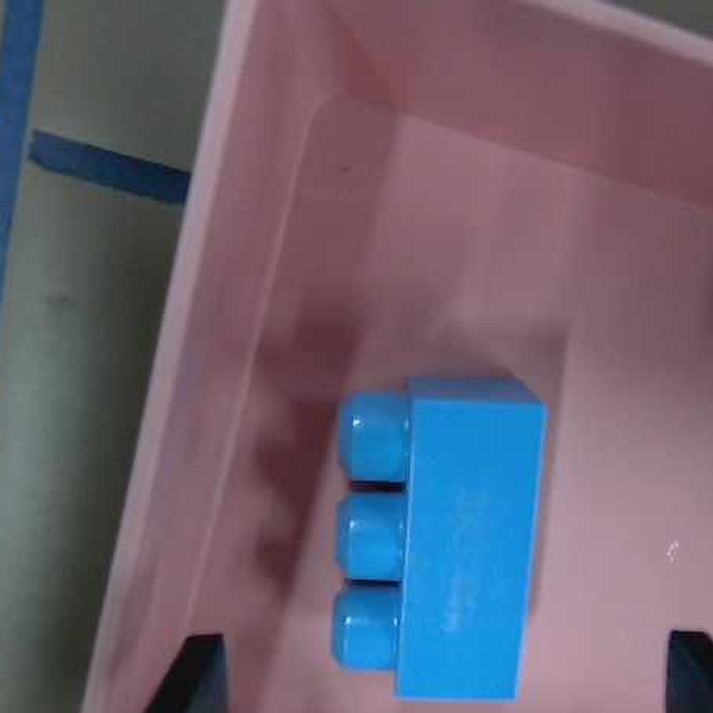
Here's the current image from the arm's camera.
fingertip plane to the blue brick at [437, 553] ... 5 cm
